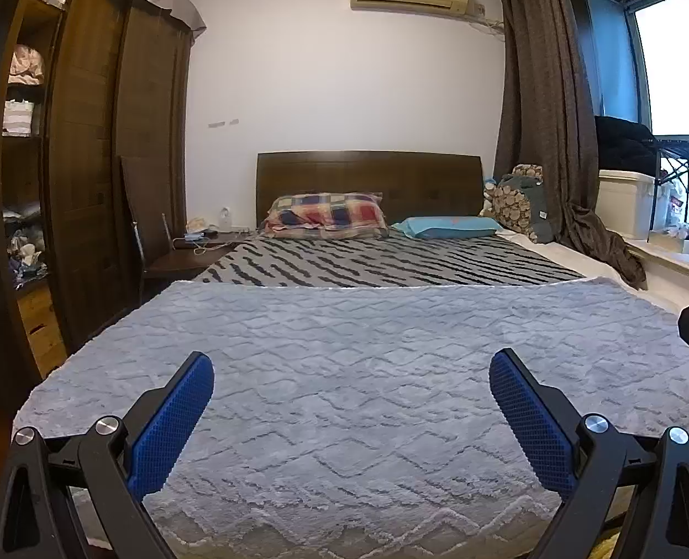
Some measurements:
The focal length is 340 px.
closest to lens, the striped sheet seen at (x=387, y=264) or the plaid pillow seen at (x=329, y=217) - the striped sheet
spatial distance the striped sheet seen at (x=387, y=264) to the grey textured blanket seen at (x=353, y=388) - 0.81 m
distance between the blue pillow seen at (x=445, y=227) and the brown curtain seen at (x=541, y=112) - 0.90 m
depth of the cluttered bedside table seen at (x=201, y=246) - 1.82 m
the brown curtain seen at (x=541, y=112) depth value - 1.52 m
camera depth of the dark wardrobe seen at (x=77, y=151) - 1.06 m
